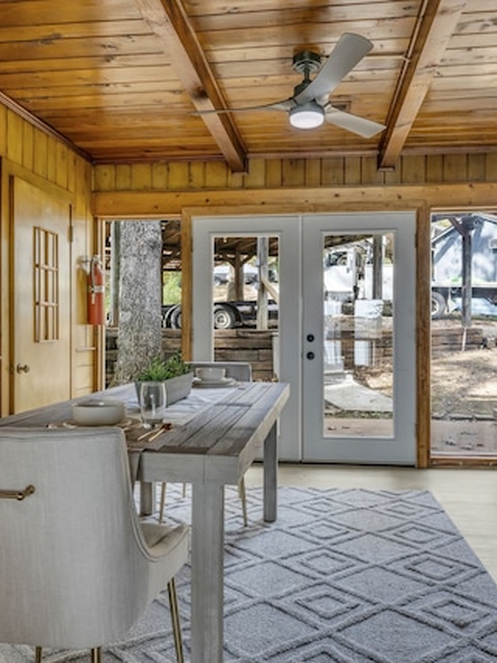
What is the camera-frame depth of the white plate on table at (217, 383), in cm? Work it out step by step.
Edge pixels: (192, 382), (237, 382)
Physical size parallel to the image plane ≈ 23.0 cm
Size in pixels = 237 - 192 = 45 px
Focal length ≈ 600 px
Distance from the camera = focal length * physical size / size in pixels = 600 * 23.0 / 45 = 306.7 cm
